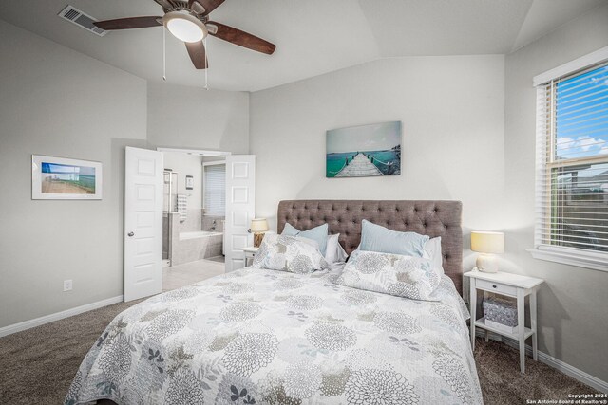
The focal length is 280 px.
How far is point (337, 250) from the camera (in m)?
3.051
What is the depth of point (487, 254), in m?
2.504
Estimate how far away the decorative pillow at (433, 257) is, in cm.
262.3
